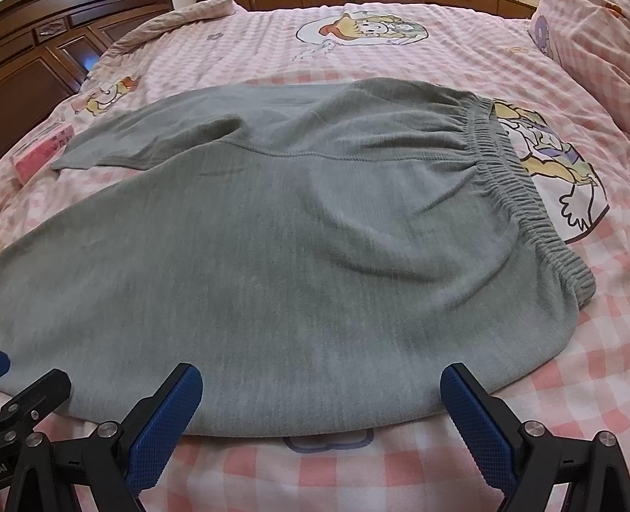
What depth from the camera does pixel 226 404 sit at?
0.421 ft

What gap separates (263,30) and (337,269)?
840 millimetres

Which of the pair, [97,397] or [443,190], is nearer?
[97,397]

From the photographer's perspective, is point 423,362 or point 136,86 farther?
point 136,86

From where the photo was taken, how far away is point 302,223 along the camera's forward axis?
0.586 feet

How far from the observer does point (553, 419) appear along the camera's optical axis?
0.275 feet

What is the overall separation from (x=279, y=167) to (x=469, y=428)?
0.634 ft

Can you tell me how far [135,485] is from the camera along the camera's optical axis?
5.0 centimetres

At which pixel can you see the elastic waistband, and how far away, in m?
(517, 187), 0.174 m

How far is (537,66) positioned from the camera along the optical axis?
356 mm

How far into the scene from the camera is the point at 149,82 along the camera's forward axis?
1.607 ft

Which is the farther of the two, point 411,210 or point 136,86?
point 136,86

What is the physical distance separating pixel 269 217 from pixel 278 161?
53 mm

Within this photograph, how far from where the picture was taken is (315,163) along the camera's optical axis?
210 millimetres

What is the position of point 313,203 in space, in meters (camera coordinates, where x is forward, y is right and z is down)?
(0.185, -0.001, -0.032)

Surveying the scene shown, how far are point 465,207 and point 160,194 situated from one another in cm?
21.6

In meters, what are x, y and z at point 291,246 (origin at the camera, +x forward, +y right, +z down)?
(0.172, -0.013, -0.005)

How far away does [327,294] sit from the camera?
0.510 ft
